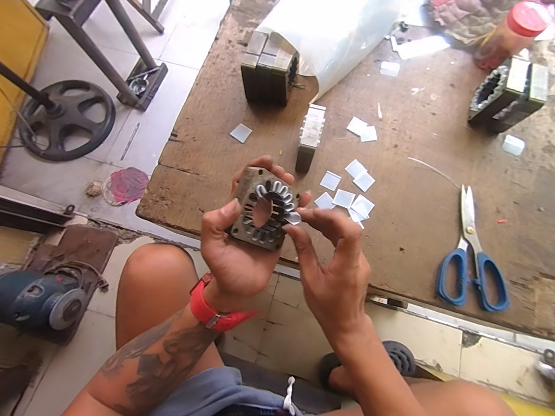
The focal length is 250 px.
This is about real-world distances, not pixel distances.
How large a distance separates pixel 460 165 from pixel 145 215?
0.511 meters

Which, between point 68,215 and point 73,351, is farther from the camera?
point 68,215

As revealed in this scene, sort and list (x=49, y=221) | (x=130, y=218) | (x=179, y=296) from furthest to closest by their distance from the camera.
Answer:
(x=130, y=218), (x=49, y=221), (x=179, y=296)

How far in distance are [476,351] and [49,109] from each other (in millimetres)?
1931

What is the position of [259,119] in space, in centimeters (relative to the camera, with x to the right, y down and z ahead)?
(-3.0, -15.3, 42.5)

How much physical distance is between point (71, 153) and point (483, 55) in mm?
1554

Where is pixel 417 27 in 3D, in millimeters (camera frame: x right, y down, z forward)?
(272, -351, 477)

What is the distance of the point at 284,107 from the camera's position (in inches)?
16.98

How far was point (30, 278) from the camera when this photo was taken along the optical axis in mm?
688

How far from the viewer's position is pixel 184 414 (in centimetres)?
36.5

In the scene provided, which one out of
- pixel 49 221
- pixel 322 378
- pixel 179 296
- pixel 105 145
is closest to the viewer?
pixel 179 296

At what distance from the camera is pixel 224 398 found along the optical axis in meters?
0.399

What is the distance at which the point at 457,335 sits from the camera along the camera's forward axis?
772 mm

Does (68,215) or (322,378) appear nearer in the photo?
(322,378)

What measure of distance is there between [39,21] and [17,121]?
1.649 ft

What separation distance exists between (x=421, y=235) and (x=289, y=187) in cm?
23.1

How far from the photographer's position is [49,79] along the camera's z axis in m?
1.235

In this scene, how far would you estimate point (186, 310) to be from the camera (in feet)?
0.947

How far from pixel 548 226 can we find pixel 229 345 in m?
0.797

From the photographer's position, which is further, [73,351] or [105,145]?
[105,145]

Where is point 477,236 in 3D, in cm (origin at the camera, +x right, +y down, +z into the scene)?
(29.8, 4.3, 36.6)

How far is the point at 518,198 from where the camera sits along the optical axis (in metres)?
0.384

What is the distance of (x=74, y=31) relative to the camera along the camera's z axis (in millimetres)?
853
